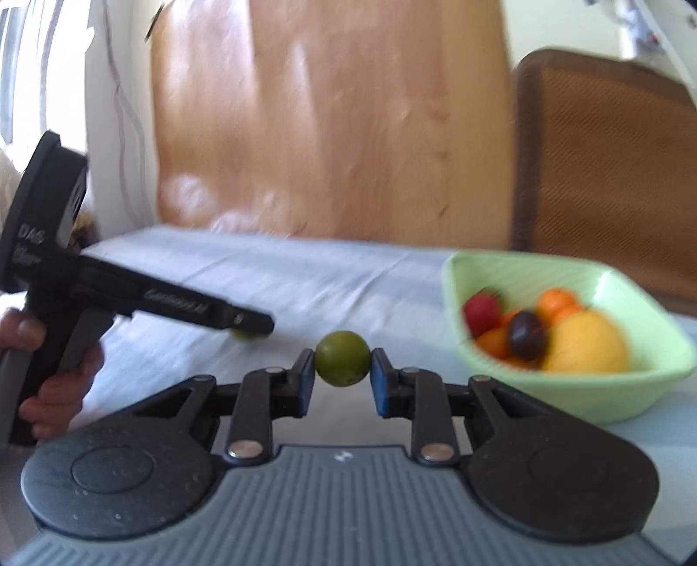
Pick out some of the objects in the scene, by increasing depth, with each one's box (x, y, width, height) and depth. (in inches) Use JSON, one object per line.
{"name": "yellow orange fruit", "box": [542, 309, 87, 65], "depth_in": 5.3}
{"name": "dark purple fruit", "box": [508, 310, 40, 51], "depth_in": 6.1}
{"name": "small orange fruit", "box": [502, 356, 33, 14], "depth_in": 6.4}
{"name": "small orange fruit", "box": [475, 327, 34, 33], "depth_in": 7.3}
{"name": "small orange fruit", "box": [550, 303, 35, 24], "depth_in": 7.7}
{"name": "red fruit", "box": [462, 291, 39, 48], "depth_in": 7.9}
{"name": "small orange fruit", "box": [535, 287, 43, 40], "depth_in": 9.0}
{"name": "brown wooden board", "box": [151, 0, 363, 248], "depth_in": 16.8}

